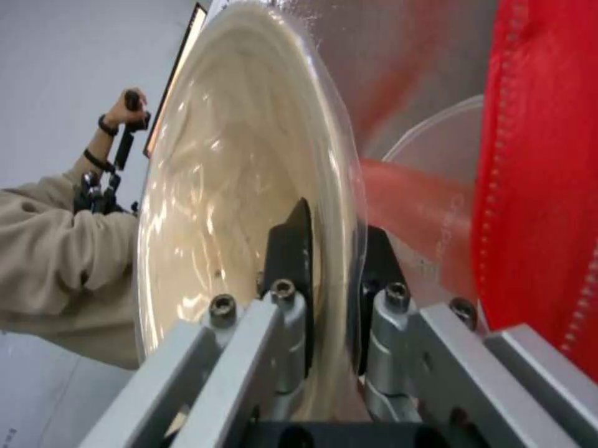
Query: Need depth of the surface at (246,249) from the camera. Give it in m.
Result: The depth is 0.192m.
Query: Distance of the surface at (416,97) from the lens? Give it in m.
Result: Its depth is about 0.334m.
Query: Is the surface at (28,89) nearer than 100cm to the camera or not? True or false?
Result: False
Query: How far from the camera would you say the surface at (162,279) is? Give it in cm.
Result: 20.0cm or so.
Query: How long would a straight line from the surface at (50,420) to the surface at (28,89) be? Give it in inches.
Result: That's roughly 85.5in.
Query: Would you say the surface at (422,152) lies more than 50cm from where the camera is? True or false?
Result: False
